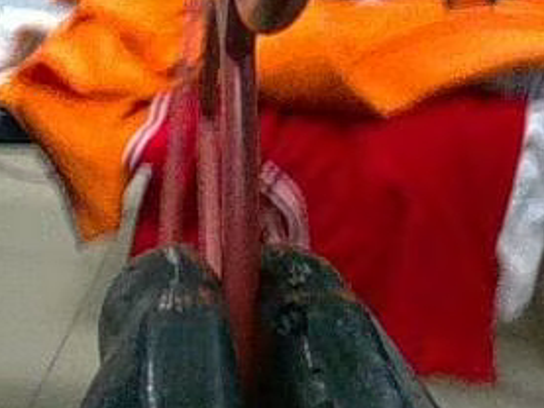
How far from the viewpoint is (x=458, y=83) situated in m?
0.410

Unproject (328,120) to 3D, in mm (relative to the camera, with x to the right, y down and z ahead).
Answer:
(27, -42, 405)

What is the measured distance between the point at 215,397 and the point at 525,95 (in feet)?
1.277

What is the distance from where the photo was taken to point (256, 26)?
0.075 metres

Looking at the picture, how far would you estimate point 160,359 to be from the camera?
0.066 meters

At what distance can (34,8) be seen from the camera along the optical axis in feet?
2.266

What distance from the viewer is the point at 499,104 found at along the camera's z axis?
41.4cm

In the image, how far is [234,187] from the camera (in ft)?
0.280

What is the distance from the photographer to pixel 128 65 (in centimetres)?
43.9

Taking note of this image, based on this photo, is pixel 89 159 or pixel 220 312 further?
pixel 89 159

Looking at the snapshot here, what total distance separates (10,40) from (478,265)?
0.307m

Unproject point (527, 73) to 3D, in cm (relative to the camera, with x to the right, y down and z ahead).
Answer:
(12.8, -6.7, 42.3)

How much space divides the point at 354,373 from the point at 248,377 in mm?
13

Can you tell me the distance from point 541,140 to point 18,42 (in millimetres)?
308

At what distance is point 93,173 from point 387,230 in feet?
0.504

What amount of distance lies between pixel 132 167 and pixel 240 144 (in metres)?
0.334

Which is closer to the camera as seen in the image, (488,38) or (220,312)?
(220,312)

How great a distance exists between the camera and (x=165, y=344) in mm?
68

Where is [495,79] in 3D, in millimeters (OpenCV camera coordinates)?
(111, -63, 419)

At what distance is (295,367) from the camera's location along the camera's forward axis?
72 millimetres
